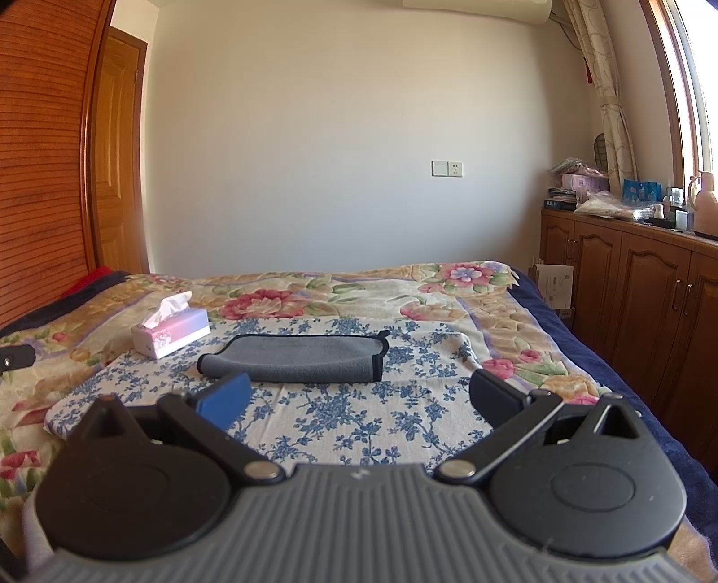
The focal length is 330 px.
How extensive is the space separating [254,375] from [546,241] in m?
1.703

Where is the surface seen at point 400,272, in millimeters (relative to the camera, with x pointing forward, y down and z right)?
(1066, -69, 125)

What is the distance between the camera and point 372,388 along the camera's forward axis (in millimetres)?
438

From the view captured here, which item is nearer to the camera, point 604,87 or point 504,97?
point 604,87

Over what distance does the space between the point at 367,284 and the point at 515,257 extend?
114.8 centimetres

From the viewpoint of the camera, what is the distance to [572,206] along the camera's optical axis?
53.17 inches

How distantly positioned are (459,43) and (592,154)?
101.4 cm

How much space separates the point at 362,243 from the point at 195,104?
133.6 cm

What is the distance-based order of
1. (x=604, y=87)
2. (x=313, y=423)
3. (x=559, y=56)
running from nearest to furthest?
1. (x=313, y=423)
2. (x=604, y=87)
3. (x=559, y=56)

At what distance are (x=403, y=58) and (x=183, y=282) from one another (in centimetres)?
156.5

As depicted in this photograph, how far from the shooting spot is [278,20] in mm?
1409

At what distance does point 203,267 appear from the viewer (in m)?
1.876

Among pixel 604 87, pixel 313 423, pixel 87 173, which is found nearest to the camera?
pixel 313 423

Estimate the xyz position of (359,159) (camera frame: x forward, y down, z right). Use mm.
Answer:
(1653, -705, -11)

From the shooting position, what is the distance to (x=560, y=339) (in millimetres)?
608

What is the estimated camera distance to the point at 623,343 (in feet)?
3.118

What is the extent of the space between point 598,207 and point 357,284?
1.061 metres

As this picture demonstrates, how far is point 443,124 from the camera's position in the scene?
1569mm

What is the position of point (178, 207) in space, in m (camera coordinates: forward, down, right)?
(1.770, -0.528, -1.120)

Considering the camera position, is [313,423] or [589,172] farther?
[589,172]

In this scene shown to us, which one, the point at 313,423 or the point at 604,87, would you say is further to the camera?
the point at 604,87

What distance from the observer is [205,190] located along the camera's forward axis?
1735mm

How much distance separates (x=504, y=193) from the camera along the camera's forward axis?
5.397 feet
